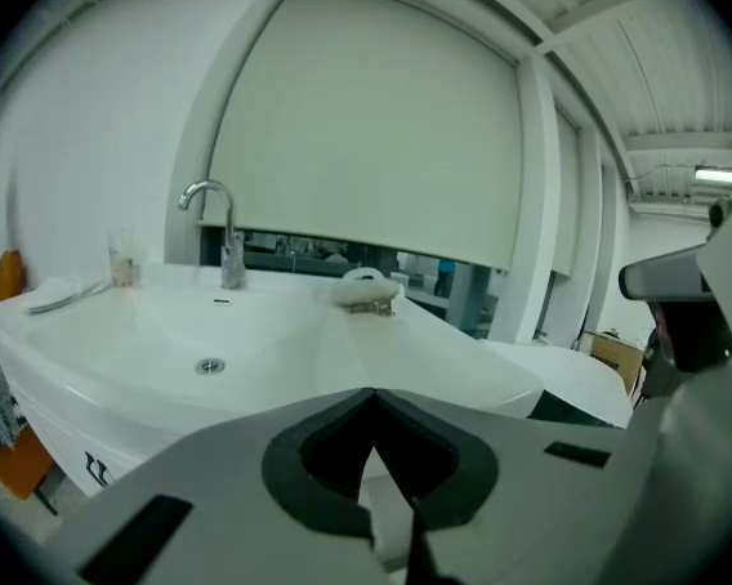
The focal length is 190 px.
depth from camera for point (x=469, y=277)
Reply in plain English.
Relative to the camera, point (x=469, y=277) sits at a depth of 128.9 centimeters.

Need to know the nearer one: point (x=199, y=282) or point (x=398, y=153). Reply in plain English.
Of point (x=398, y=153) and point (x=199, y=282), the one nearer the lens is point (x=199, y=282).

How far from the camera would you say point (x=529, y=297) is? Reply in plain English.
From the lens, point (x=529, y=297) is about 88.1 centimeters away.

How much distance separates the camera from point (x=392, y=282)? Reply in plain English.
The range from the camera to point (x=392, y=282) is 48.6 centimeters.

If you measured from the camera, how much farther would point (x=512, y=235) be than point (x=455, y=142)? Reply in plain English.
From the viewpoint, point (x=512, y=235) is farther than point (x=455, y=142) by approximately 21.2 centimeters.

